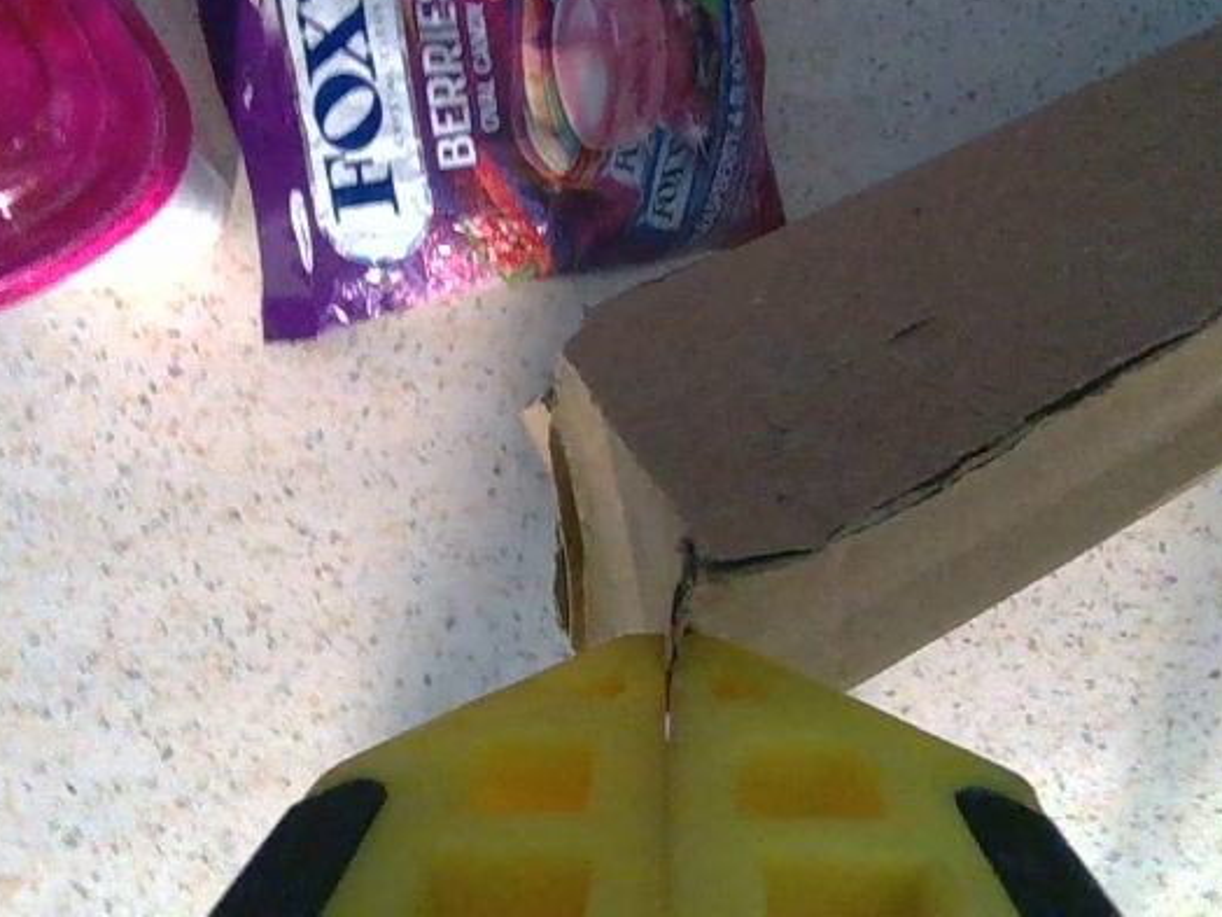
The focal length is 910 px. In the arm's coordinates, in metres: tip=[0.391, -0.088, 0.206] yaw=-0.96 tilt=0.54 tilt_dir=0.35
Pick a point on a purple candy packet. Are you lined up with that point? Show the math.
Purple candy packet: at (504, 43)
Spot straight below the gripper: (578, 491)
Error right in the image ≈ -0.023 m
Error up in the image ≈ 0.126 m
Image right, in the arm's axes = (cos(yaw), sin(yaw)) = (cos(-0.96), sin(-0.96)) = (0.574, -0.819)
Image up, in the arm's axes = (-sin(yaw), cos(yaw)) = (0.819, 0.574)
Move = error right × image right + error up × image up = -0.023 × (0.574, -0.819) + 0.126 × (0.819, 0.574) = (0.090, 0.091) m
Target = tip + move = (0.391, -0.088) + (0.090, 0.091) = (0.481, 0.003) m
Length of the move = √(0.090² + 0.091²) = 0.128 m
Lined up (within 0.02 m)? 0.128 ≥ 0.02, so no
